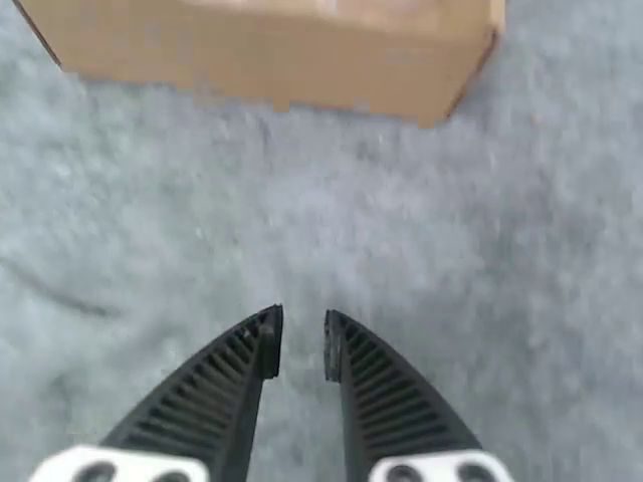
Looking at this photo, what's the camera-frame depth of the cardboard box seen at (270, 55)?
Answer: Close to 14.6 cm.
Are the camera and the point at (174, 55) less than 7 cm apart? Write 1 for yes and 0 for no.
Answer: 0
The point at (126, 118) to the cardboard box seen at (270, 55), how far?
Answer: Just about 6.5 cm.
